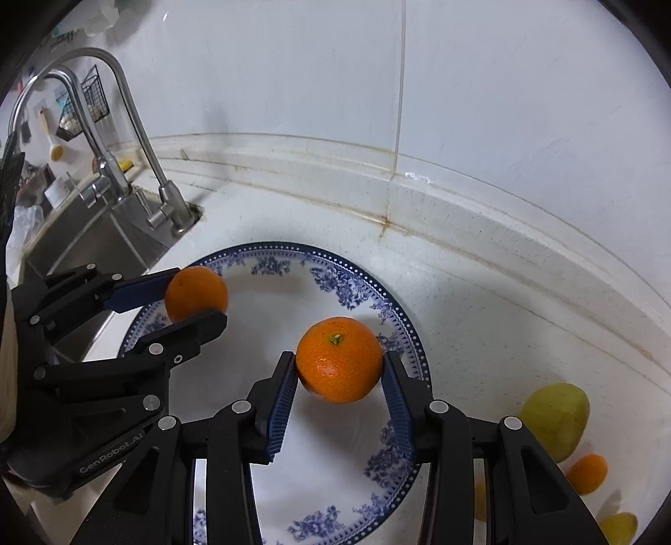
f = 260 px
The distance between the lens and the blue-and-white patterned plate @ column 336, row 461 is 4.5 inches.
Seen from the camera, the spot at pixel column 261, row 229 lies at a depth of 9.0 inches.
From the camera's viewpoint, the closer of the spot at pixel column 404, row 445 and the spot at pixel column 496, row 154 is the spot at pixel column 404, row 445.
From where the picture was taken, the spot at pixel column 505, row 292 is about 6.9 inches away.
